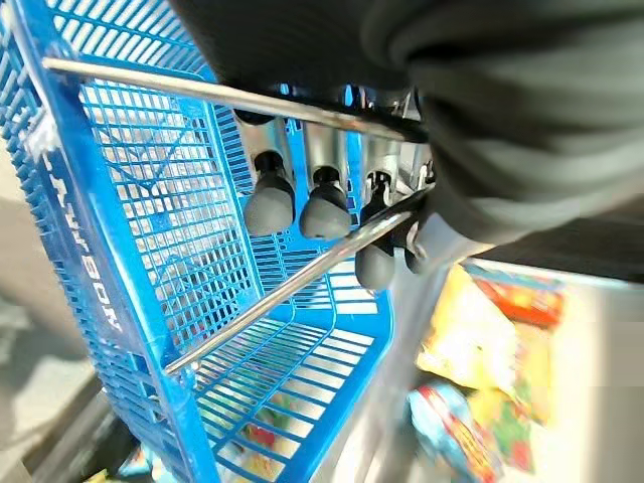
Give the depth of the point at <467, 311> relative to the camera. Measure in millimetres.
It's roughly 740mm from the lens.
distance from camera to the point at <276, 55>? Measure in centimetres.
7.2cm or so.
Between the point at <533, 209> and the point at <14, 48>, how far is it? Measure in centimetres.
24.0cm or so.
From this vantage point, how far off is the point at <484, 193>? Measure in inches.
Estimated at 2.5in.
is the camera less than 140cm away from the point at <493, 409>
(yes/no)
yes
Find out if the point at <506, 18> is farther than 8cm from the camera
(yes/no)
no
